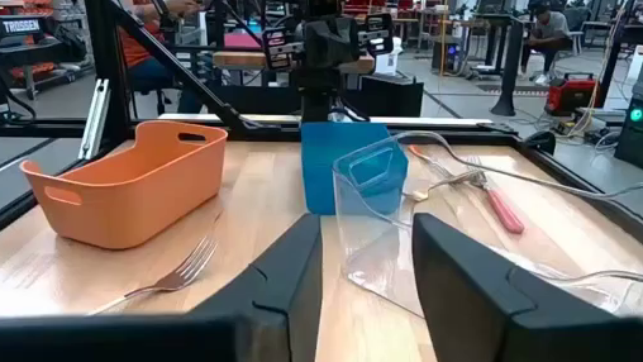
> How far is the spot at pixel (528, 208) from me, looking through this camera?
53 cm.
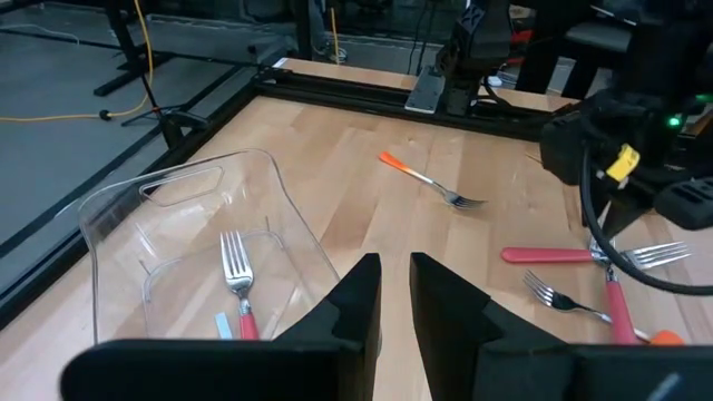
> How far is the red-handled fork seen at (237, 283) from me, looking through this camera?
36 cm.
